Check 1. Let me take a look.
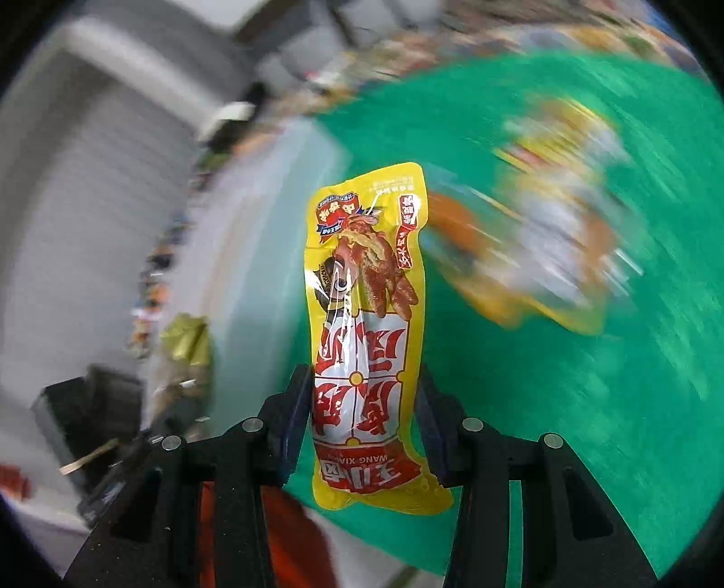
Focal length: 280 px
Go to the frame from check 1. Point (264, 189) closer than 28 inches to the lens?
Yes
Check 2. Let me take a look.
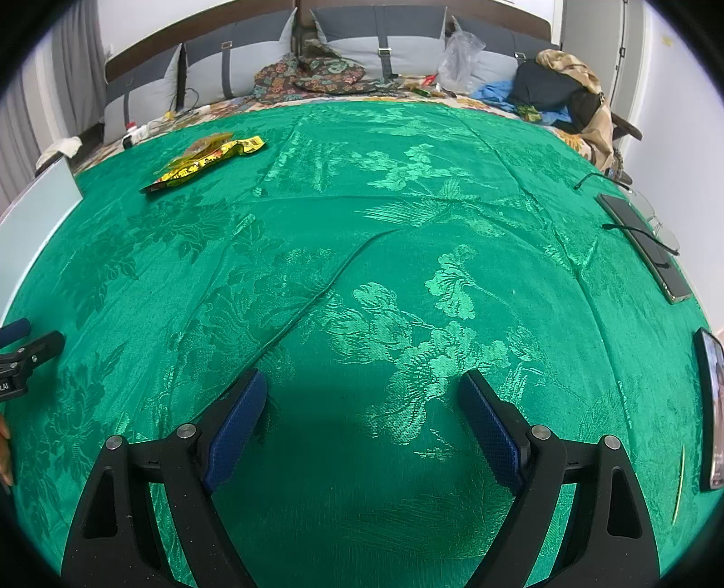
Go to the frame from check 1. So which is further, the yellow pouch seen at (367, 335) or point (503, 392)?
Point (503, 392), by depth.
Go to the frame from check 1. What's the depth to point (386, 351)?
Close to 4.1 inches.
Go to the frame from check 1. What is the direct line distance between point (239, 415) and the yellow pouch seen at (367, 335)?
Somewhere around 12.2 inches.
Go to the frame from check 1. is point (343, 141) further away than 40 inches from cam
No
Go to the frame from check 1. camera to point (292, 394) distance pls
Looks like 3.7 inches.
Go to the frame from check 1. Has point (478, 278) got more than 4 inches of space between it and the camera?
Yes
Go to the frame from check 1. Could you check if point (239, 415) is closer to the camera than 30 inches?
Yes
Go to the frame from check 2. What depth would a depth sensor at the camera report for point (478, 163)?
Estimated at 10.3 inches.
